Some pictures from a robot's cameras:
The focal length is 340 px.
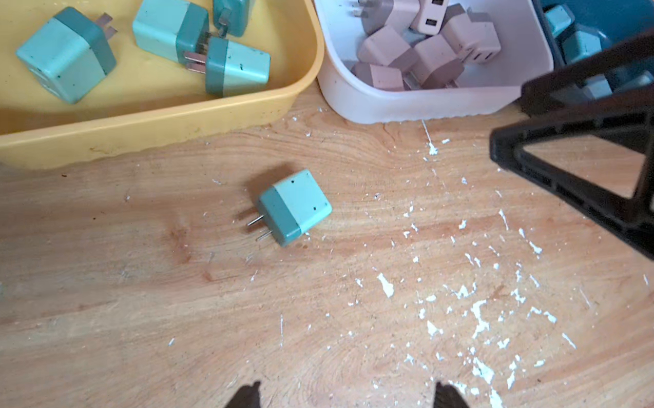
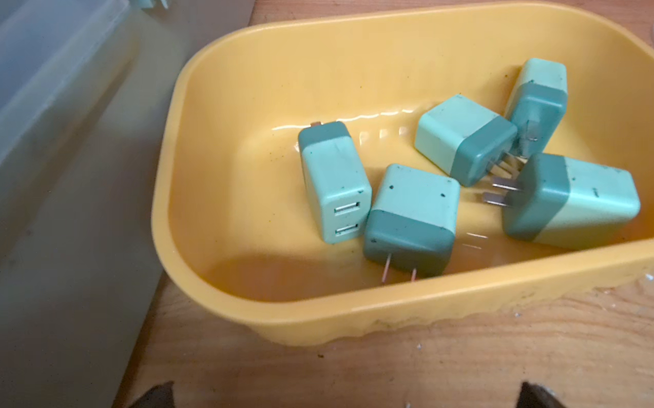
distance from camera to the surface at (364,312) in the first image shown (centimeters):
28.1
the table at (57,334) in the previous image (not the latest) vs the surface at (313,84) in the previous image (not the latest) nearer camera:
table at (57,334) in the previous image (not the latest)
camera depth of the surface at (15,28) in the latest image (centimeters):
8.9
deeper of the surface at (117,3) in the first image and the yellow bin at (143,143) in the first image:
surface at (117,3) in the first image
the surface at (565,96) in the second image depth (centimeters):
19.0
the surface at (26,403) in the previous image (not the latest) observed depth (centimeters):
21.0
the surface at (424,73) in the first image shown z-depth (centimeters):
34.6
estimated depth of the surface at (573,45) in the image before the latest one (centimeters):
43.3
